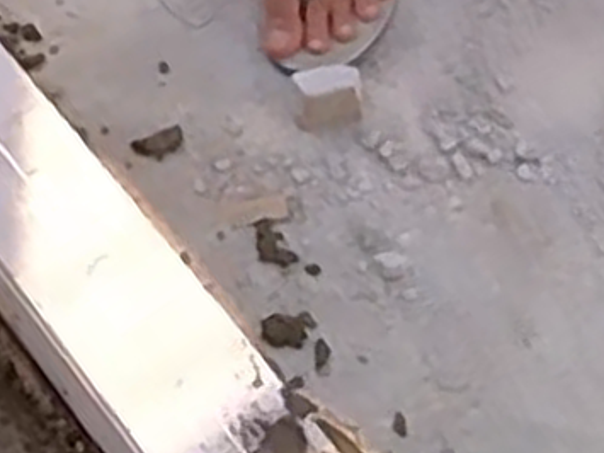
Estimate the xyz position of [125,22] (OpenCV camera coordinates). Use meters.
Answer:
(-0.139, -0.159, 0.959)

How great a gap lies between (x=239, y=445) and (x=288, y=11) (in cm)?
45.0

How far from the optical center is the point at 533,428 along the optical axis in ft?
2.679

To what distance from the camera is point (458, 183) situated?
0.905 meters

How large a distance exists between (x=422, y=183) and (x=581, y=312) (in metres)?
0.148

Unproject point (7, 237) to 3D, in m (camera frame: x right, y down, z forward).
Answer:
(-0.151, 0.006, 0.630)

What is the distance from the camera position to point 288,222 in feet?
2.906

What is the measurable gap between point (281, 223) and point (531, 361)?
20.1 cm

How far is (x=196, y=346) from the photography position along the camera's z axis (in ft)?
1.989

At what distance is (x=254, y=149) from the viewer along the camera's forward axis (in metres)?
0.913

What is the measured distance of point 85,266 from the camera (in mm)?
624

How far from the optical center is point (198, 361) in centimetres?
60.2

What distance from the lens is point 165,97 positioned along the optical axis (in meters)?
0.931

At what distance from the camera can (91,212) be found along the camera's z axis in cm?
64.0

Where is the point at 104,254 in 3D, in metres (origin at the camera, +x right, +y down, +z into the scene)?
(-0.101, 0.014, 0.629)
